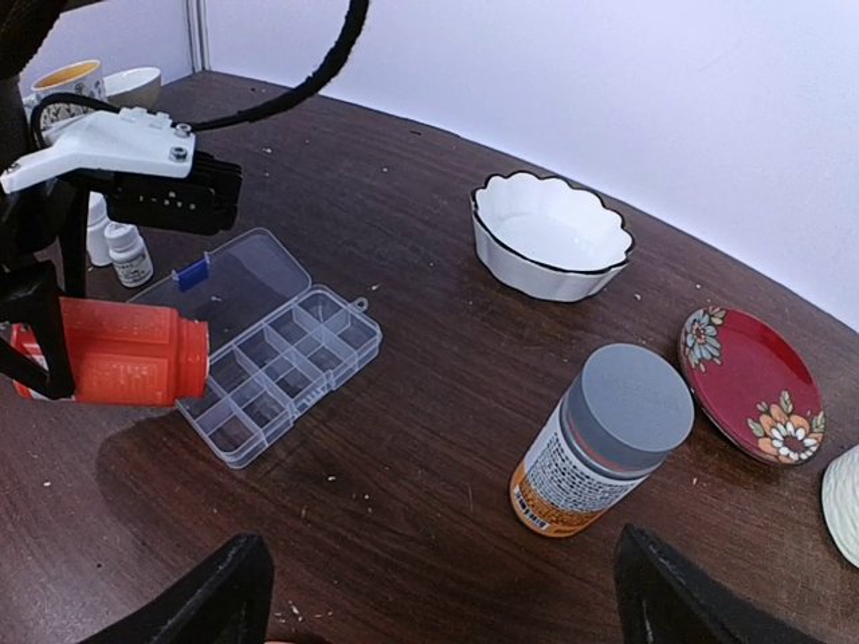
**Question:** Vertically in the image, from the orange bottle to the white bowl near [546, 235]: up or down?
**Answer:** up

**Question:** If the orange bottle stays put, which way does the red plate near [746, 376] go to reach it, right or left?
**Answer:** left

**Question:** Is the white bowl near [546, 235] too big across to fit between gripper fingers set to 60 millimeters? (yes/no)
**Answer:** yes

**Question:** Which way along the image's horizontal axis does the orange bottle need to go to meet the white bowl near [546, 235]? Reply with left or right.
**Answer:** right

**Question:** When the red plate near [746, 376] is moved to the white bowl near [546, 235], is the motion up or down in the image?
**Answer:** up

